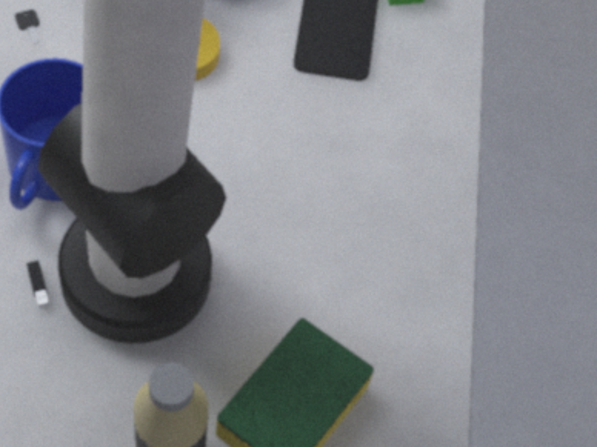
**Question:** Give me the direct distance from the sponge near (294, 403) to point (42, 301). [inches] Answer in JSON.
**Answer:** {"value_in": 8.8}

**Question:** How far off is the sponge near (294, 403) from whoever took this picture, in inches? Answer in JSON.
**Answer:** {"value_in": 36.2}

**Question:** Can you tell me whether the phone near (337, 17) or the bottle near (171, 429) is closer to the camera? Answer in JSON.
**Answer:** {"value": "bottle"}

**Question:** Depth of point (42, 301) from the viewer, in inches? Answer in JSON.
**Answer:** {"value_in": 38.3}

